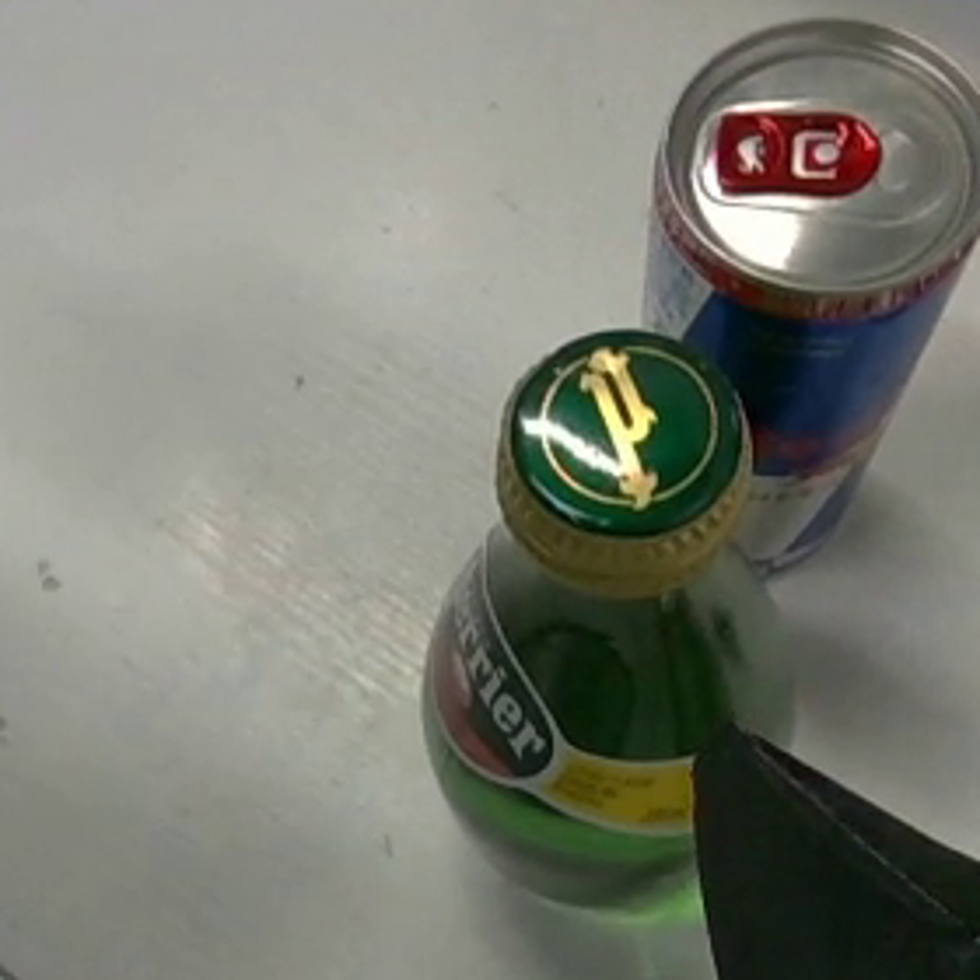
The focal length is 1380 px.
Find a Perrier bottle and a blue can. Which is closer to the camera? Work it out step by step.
Perrier bottle: at (603, 635), depth ≈ 17.9 cm
Blue can: at (820, 285), depth ≈ 20.9 cm
Compare the depths: 17.9 < 20.9
Closer to the camera: Perrier bottle
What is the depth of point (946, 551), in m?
0.325
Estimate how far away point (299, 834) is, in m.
0.328
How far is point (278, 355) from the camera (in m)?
0.371
